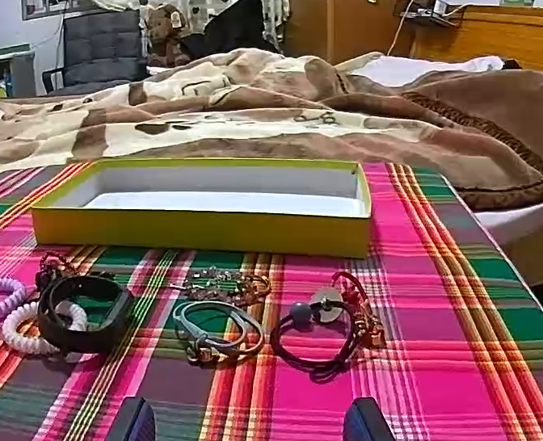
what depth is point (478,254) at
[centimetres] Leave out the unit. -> 38.1
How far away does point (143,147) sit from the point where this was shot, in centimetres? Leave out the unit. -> 94.7
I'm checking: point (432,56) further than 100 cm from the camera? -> yep
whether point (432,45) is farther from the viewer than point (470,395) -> yep
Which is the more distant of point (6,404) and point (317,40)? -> point (317,40)
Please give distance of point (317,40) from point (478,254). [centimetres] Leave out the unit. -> 214.3
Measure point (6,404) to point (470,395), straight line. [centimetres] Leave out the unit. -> 23.8
